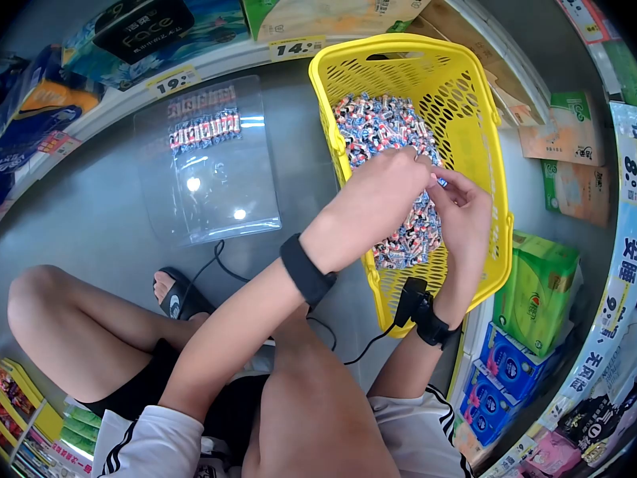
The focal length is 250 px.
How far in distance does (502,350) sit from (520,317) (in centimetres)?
12.6

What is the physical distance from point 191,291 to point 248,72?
1.705 ft

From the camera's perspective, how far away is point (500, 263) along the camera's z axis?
0.398 metres

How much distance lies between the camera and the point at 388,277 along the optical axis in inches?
20.69

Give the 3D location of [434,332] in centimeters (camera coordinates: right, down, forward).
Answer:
(14.2, 11.3, 26.0)

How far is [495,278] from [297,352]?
0.399 m

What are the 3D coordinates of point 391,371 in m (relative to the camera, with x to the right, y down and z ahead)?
(0.110, 0.193, 0.311)

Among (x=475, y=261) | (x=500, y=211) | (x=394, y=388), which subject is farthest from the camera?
(x=500, y=211)

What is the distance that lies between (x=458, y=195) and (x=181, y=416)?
1.382ft

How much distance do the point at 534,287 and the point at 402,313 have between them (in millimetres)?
376

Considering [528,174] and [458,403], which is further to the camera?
[458,403]

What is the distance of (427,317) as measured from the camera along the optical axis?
273 millimetres

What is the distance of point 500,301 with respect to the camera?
518mm

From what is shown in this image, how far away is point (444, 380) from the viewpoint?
0.803 metres

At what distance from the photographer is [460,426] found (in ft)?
2.096

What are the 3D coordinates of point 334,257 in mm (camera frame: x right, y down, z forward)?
(14, 16, 215)

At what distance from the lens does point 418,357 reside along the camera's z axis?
11.11 inches

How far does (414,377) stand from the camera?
28.2 centimetres

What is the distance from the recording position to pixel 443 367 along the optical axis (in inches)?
30.76

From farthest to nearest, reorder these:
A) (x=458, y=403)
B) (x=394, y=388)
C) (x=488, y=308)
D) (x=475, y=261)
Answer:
(x=458, y=403), (x=488, y=308), (x=394, y=388), (x=475, y=261)

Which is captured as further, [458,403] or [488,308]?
[458,403]

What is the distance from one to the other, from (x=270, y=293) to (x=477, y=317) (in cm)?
62.8

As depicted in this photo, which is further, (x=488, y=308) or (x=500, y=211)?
(x=488, y=308)
